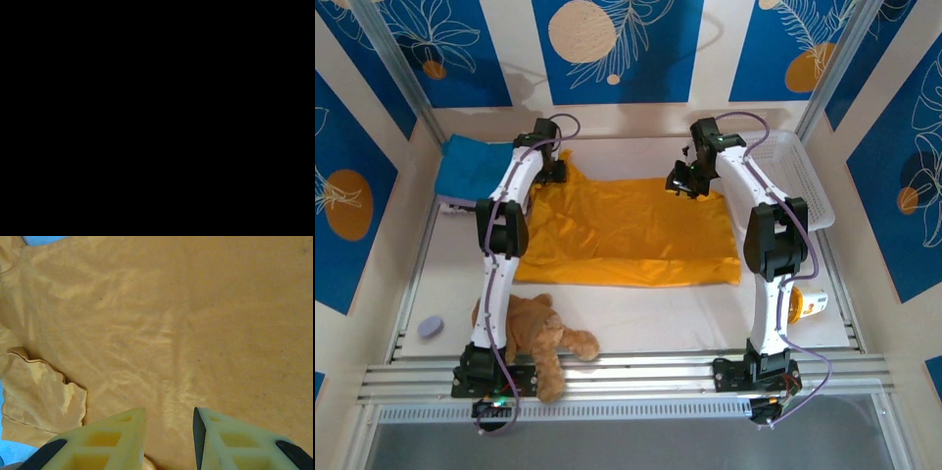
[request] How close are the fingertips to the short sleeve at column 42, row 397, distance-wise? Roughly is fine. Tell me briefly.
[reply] 34cm, roughly.
